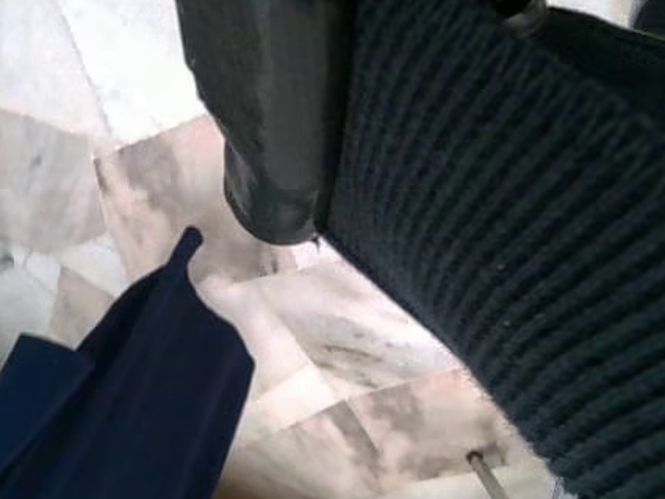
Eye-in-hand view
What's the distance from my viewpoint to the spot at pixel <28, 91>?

37.3 inches.

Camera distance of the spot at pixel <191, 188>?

39.1 inches.

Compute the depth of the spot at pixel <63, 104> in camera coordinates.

37.3 inches.

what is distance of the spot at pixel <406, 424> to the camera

49.6 inches.

